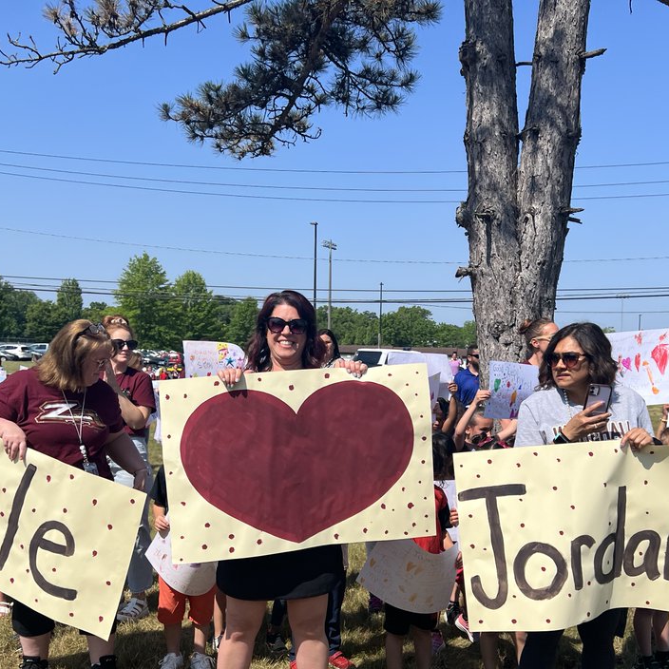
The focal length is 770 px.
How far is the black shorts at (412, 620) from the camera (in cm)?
423.4
